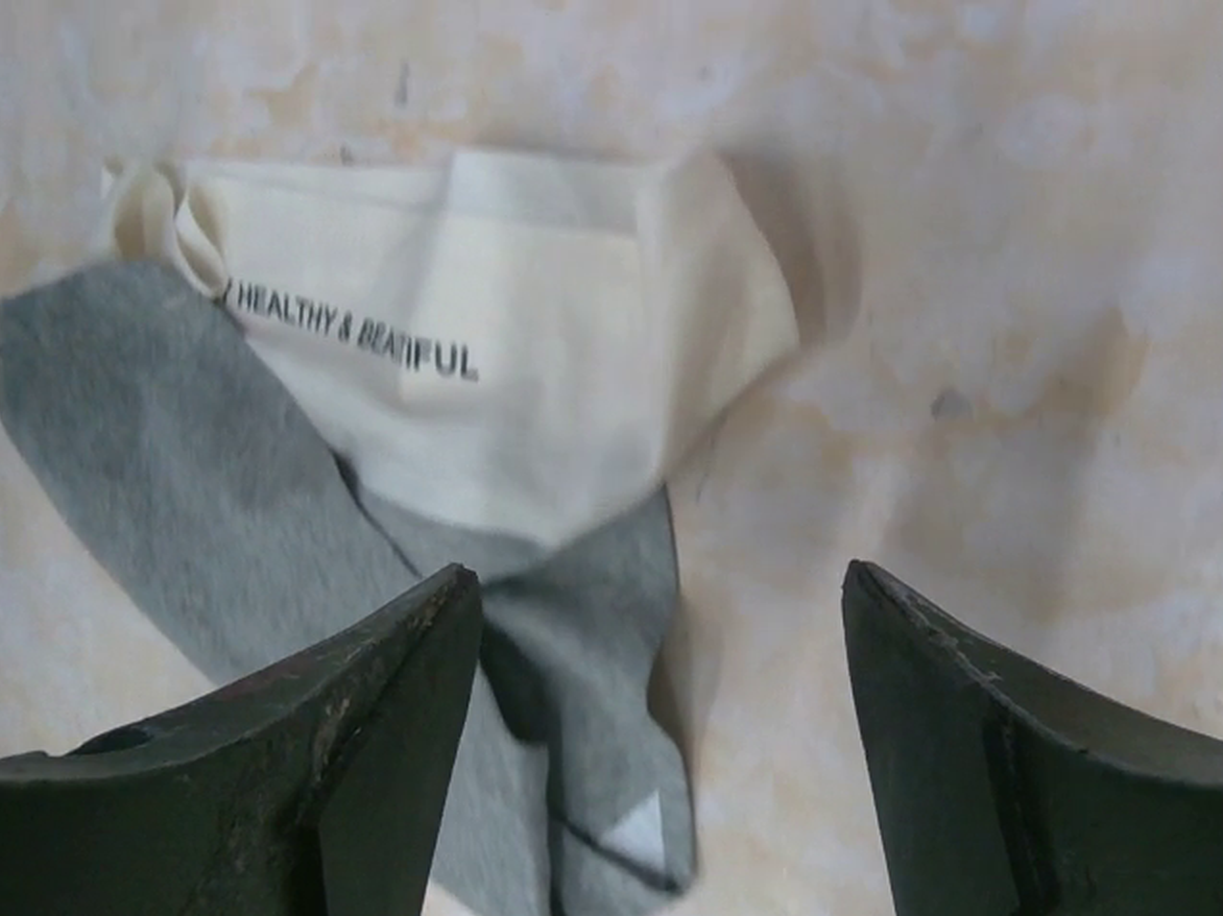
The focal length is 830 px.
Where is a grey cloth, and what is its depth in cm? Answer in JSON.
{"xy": [256, 555], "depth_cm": 24.8}
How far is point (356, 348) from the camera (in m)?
0.22
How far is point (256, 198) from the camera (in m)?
0.23
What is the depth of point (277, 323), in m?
0.24
